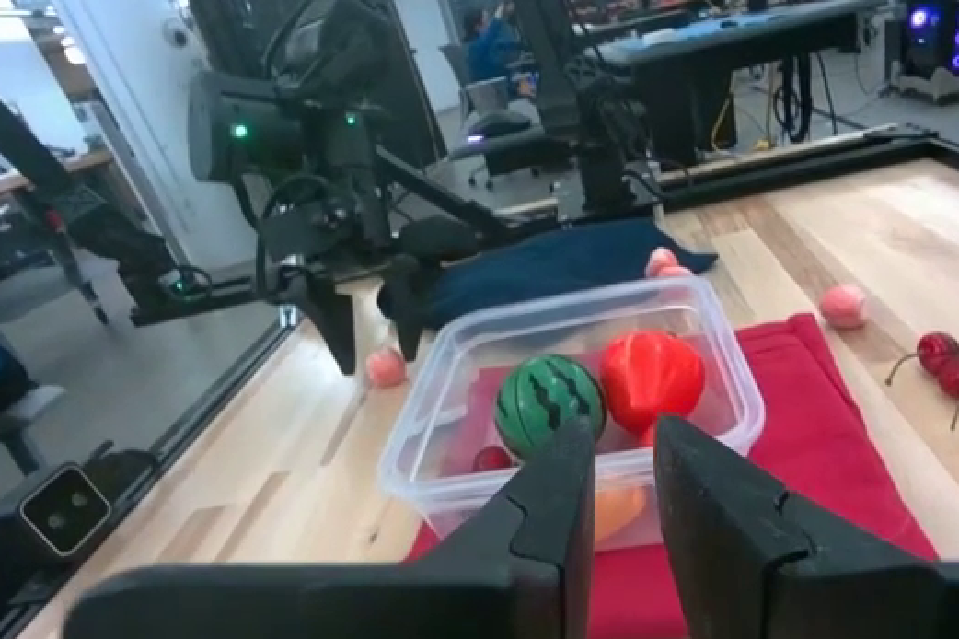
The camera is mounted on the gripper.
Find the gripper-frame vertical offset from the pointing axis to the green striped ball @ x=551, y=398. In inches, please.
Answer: down: 3.3 inches
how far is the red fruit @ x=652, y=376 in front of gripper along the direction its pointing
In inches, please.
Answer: roughly 7.8 inches
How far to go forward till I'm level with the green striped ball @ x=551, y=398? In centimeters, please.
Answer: roughly 18.2 centimeters
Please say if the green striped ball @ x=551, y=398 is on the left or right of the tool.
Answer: left
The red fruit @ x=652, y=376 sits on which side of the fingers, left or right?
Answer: right
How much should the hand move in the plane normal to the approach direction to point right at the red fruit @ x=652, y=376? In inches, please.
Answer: right: 1.4 inches, then down: 3.1 inches
